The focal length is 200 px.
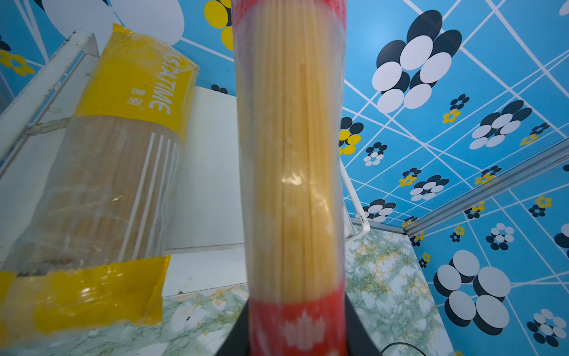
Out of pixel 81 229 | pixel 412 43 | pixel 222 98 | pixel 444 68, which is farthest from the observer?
pixel 444 68

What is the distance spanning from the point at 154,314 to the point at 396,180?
26.10 inches

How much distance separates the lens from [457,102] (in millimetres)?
442

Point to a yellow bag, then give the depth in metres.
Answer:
[123,154], 0.132 metres

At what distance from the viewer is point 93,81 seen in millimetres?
165

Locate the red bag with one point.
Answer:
(292, 154)

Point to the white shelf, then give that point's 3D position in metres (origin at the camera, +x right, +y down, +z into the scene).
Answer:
(209, 154), at (-0.092, -0.010, 0.209)

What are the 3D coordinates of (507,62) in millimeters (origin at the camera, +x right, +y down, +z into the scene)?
(407, -185, 384)

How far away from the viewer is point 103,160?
12.4cm

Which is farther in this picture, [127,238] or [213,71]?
[213,71]

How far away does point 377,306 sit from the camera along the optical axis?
58.4cm

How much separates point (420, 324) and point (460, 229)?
34.2cm

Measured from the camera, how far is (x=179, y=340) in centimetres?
35.8

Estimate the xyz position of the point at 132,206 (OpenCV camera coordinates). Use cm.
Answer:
(-9.6, 2.3, 11.5)

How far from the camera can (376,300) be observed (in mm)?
592

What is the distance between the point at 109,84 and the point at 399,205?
0.824 metres

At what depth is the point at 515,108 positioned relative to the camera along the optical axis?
0.462 metres

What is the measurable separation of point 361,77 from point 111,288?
418 mm

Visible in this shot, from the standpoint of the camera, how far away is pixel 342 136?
489 millimetres

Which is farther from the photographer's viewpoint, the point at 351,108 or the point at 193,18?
the point at 351,108
